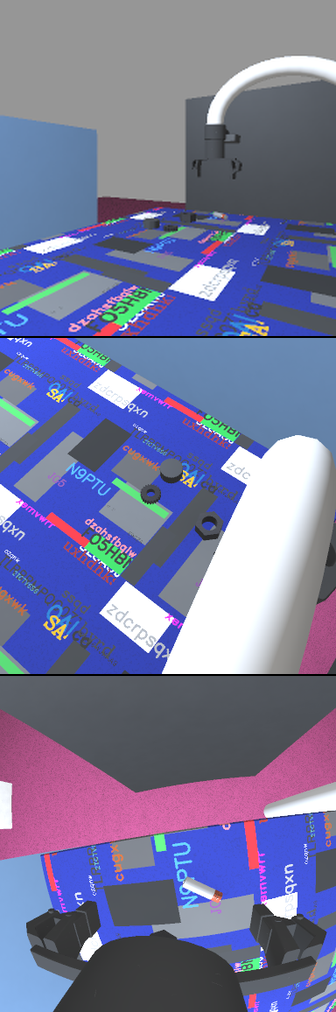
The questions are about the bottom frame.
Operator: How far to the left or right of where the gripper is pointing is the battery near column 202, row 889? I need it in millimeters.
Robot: right by 28 millimeters
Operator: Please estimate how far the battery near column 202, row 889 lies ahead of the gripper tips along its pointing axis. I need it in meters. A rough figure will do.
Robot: 0.10 meters
